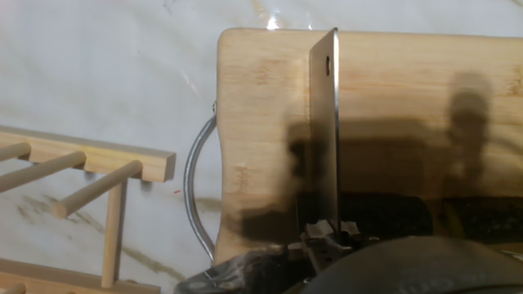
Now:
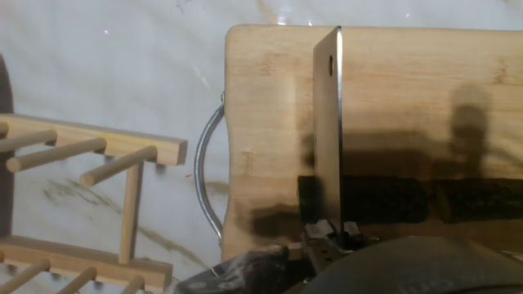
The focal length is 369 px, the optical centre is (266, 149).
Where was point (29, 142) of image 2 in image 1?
out of view
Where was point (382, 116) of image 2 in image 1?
[389, 129]
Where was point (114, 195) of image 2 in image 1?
[96, 213]
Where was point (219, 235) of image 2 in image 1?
[211, 257]
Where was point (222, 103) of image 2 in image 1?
[214, 113]
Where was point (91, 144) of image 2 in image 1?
[69, 160]
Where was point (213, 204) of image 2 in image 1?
[204, 222]
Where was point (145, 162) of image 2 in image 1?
[129, 179]
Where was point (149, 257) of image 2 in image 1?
[134, 279]
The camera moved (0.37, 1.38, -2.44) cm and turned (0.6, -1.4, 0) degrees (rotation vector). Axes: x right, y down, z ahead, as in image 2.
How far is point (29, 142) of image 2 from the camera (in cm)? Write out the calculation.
Match in image 1: out of view, so can't triangulate
Estimated depth ≈ 27.4 cm
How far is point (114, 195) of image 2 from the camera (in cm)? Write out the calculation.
Match in image 1: (96, 213)
Lens distortion: small
With the camera's turn undone = (96, 213) rotated by (-0.6, 1.4, 0) degrees = (107, 216)
Disparity in y = 216 − 195 = 21 px
Pixels from centre = 216 − 149 = 67 px
Depth = (focal length × move down − pixels from centre × move ahead) ÷ disparity = (369 × 1.38 − 67 × (-2.44)) ÷ 21 = (509.22 − (-163.48)) ÷ 21 = 672.7 ÷ 21 = 32.0 cm
